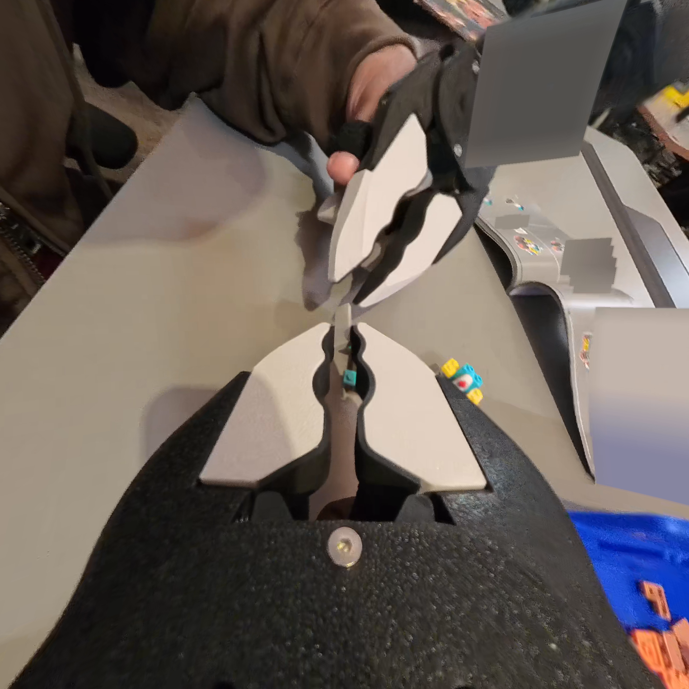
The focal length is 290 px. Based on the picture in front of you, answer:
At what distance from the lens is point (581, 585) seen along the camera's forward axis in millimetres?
50

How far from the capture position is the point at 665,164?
3.614 m

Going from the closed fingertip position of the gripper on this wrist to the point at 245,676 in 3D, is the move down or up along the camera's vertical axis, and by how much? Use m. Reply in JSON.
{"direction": "down", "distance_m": 0.051}

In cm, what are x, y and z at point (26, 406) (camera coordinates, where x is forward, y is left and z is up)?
(13.3, 14.6, -2.8)

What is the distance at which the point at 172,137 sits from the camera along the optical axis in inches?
9.08

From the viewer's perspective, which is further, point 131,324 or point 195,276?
point 195,276

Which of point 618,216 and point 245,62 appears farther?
point 618,216

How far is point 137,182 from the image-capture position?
0.668 ft

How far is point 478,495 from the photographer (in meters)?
0.063

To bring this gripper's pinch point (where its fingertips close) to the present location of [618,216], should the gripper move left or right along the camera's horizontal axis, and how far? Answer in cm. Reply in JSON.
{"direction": "right", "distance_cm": 42.7}

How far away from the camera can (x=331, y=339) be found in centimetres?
11.9

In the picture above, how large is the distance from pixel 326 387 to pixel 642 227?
631mm

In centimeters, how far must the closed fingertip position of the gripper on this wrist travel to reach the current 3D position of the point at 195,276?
11.1

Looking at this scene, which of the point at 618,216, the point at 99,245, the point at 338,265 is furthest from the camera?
the point at 618,216

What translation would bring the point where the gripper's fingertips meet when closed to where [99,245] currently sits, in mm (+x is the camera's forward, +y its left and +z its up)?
(31, 149, 52)

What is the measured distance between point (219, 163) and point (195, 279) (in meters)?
0.117

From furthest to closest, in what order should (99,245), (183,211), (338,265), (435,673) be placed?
(183,211) → (99,245) → (338,265) → (435,673)

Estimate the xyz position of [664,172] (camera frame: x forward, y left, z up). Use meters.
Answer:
(3.512, -3.883, 2.095)

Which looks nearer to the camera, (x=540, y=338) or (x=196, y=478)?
(x=196, y=478)

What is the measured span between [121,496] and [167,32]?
31.1cm

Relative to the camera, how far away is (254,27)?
202mm

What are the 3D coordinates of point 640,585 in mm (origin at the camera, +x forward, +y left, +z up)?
(185, -189, -154)

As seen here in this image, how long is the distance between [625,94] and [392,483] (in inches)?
7.33

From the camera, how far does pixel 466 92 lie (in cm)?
16.0

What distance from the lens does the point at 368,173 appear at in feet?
0.466

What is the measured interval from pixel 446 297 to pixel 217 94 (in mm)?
254

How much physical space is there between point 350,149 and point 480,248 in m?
0.193
